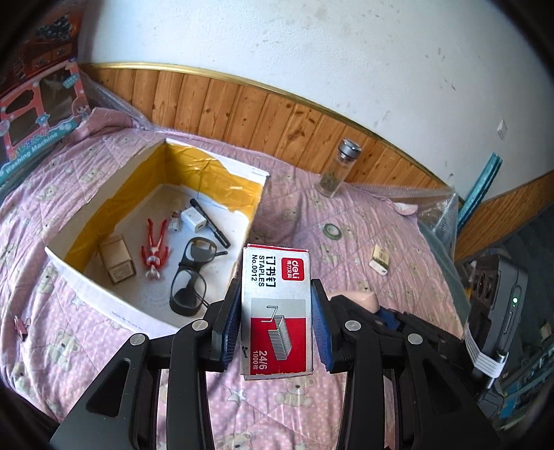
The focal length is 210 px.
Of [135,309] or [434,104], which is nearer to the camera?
[135,309]

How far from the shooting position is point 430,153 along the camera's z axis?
2.229 feet

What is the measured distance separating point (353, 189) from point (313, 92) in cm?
39.1

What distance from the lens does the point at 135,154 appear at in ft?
1.547

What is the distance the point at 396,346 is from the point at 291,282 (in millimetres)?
62

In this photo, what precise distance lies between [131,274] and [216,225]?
193 millimetres

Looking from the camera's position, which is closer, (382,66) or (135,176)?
(135,176)

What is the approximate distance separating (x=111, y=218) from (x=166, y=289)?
148 mm

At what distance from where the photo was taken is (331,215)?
59.0 centimetres

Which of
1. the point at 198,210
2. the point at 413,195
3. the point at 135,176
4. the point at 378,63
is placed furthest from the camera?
the point at 413,195

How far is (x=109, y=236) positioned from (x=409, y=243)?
0.866 m

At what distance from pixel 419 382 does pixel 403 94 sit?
2.663 ft

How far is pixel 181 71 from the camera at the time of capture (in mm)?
476

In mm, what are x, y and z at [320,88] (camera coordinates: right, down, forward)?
(142, -437, 546)

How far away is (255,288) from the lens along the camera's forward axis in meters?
0.104

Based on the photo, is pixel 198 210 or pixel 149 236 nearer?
pixel 149 236

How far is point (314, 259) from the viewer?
44.7 cm

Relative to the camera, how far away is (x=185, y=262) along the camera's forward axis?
30.5cm

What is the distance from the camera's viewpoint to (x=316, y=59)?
1.570ft

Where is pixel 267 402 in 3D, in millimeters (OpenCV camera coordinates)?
(-10, 238, 223)

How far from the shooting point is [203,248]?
1.183 ft

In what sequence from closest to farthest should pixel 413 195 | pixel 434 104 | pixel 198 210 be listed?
pixel 198 210
pixel 434 104
pixel 413 195

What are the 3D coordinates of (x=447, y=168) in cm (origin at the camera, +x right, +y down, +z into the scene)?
(79.9, -28.4, 71.8)
